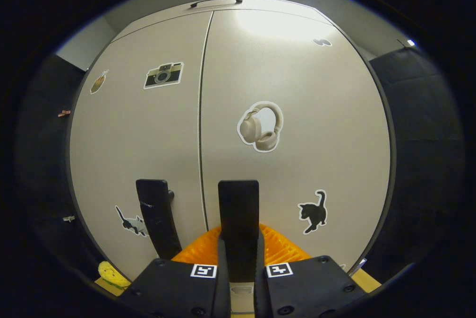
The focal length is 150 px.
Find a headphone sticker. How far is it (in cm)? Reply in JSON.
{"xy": [264, 140], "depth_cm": 13.9}
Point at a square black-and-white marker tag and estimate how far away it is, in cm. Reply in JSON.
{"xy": [210, 269], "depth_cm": 6.0}
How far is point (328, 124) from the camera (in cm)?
14.0
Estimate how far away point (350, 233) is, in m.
0.140
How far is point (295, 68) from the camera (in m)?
0.141
